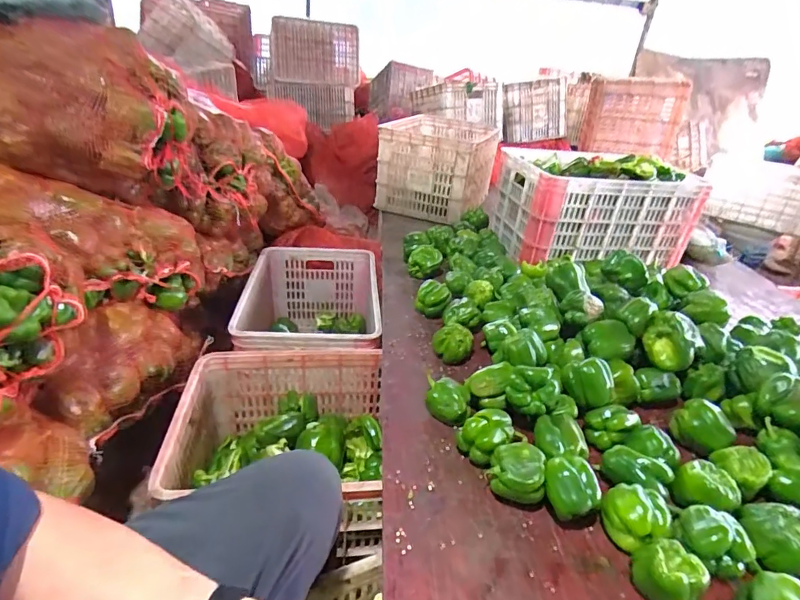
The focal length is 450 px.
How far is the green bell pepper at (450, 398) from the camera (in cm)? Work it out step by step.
Edges: (448, 377), (448, 425)
Real span ≈ 8.2 cm
Apparent span = 425 - 377 = 48 px
Distance = focal length * real span / apparent span = 450 * 8.2 / 48 = 76.9 cm
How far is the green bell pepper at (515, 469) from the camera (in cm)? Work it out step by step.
Edges: (520, 441), (520, 504)
Real span ≈ 8.9 cm
Apparent span = 504 - 441 = 63 px
Distance = focal length * real span / apparent span = 450 * 8.9 / 63 = 63.6 cm
